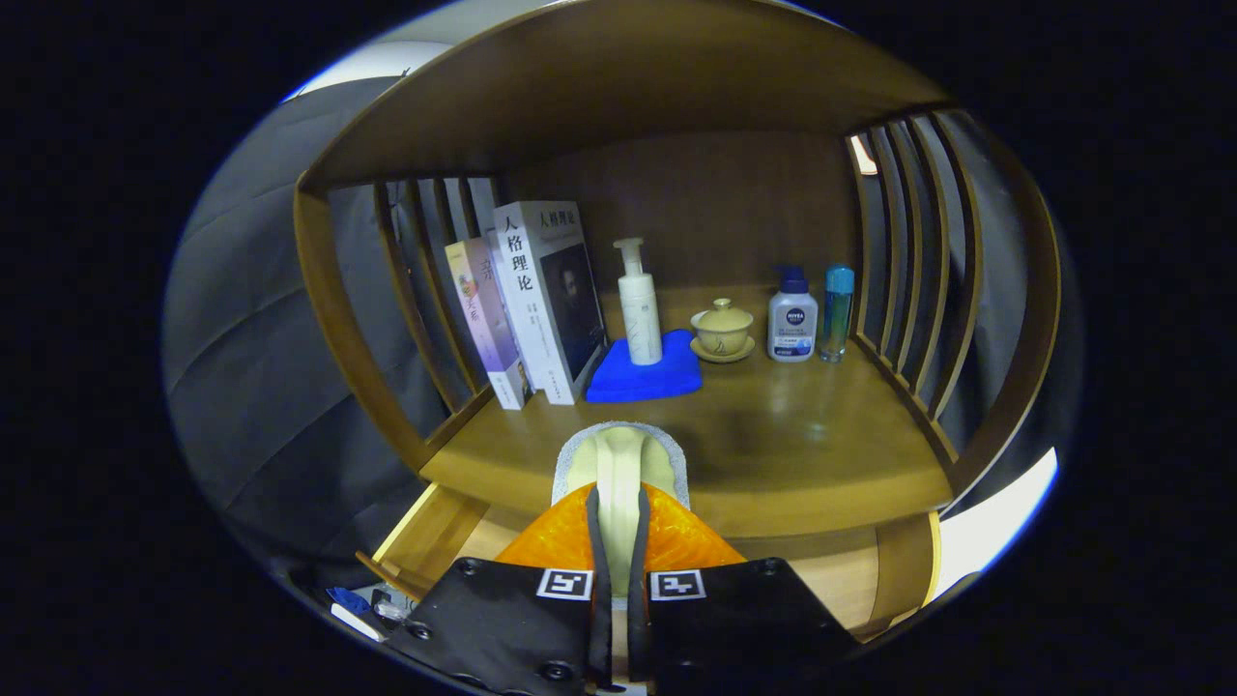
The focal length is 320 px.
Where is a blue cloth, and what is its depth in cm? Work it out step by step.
Location: (624, 383)
Opposite edges: (594, 377), (697, 359)
Apparent span = sqrt((697 - 594)^2 + (377 - 359)^2) = 105 px
Physical span: about 13.0 cm
Depth = focal length * physical span / apparent span = 320 * 13.0 / 105 = 39.6 cm
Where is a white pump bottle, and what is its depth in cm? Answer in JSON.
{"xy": [638, 298], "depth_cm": 37.0}
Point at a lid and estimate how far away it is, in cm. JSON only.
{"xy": [723, 317], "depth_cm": 38.3}
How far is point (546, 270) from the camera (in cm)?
31.9
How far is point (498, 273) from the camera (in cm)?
32.1
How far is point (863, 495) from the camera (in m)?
0.172
